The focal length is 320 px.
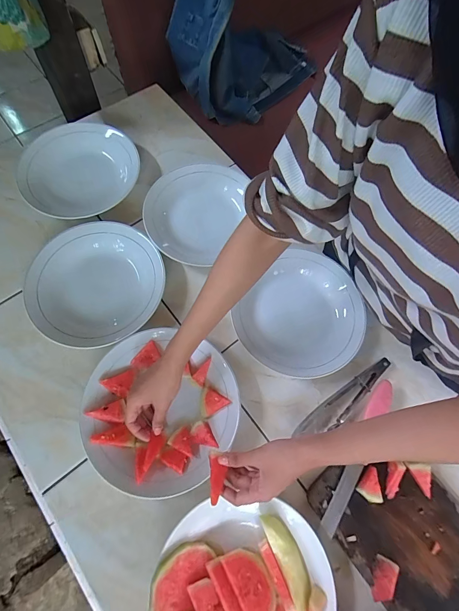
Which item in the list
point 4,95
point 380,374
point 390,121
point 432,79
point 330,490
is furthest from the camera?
point 4,95

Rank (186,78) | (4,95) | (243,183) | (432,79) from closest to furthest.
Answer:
(432,79) < (243,183) < (186,78) < (4,95)

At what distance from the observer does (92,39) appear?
0.652m

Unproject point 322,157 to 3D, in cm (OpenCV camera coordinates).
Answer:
(8.3, -13.2, 27.8)

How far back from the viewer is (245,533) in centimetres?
46.7

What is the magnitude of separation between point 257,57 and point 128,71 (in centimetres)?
47.2

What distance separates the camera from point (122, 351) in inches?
19.89

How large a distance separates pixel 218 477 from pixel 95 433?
0.188 meters

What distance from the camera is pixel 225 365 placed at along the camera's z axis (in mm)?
507

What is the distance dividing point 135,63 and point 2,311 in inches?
41.14

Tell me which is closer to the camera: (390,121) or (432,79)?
(432,79)

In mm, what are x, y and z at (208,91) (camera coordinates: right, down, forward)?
(-68, -705, 1013)

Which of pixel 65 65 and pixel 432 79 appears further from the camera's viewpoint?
pixel 65 65

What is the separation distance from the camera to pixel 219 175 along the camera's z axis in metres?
0.624

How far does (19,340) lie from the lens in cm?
52.7

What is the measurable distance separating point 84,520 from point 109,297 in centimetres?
31.9

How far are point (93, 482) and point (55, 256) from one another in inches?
14.04

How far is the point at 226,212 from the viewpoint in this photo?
612 mm

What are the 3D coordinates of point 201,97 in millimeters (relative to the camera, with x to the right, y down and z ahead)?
(-95, -703, 1040)

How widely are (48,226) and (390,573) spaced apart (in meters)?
0.749

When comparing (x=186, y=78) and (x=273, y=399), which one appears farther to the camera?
(x=186, y=78)

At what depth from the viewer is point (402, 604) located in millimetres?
446

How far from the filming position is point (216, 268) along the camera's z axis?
0.403m
